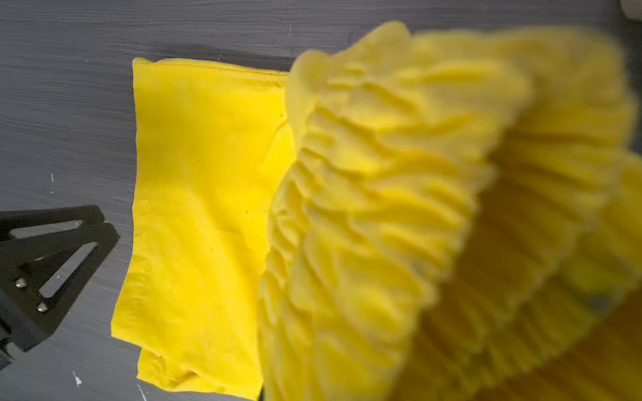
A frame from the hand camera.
Of the spot at column 212, row 330 and the spot at column 5, row 287, the shallower in depth is the spot at column 5, row 287.
The camera depth at the spot at column 240, row 206 is 0.357 m.
In terms of distance to the camera, between the spot at column 164, row 101 and the spot at column 594, row 21 the larger belongs to the spot at column 164, row 101.
Measured from the camera, the closer of the spot at column 492, row 3 and the spot at column 308, row 29 is the spot at column 492, row 3.
From the spot at column 492, row 3 to the spot at column 164, row 101 it is 0.333 m.
